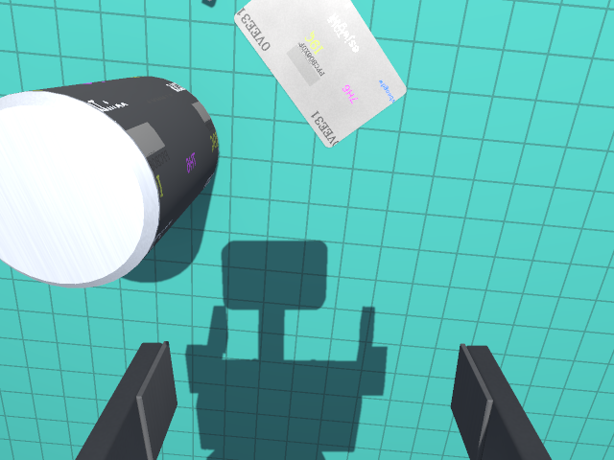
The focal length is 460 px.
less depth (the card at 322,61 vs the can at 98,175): the can
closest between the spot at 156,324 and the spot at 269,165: the spot at 269,165
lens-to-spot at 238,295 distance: 0.298 meters
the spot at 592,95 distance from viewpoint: 0.247 meters
